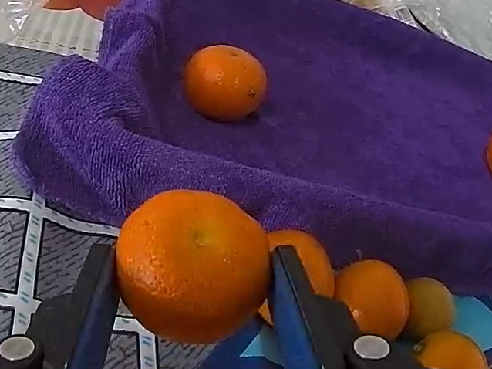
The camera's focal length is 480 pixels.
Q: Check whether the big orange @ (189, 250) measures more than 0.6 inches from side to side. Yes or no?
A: yes
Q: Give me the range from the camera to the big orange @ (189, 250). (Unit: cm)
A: Estimated at 10.7 centimeters.
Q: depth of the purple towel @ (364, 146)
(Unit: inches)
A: It's roughly 10.0 inches from the lens.
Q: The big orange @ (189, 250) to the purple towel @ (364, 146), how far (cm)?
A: Straight line: 17.7 centimeters.
